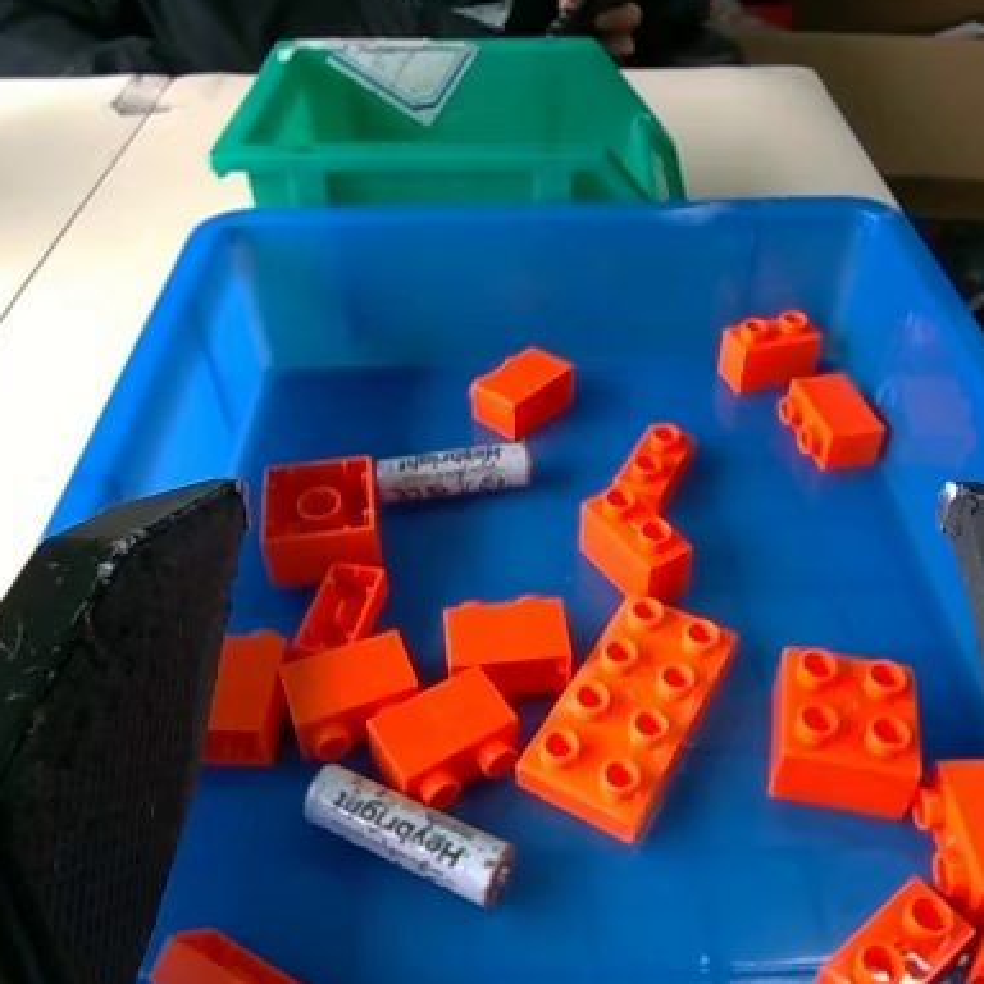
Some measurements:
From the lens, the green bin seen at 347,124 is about 17.3 inches away.
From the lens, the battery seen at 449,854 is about 8.0 inches away.
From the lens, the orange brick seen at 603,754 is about 8.8 inches away.
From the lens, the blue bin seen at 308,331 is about 13.8 inches away.
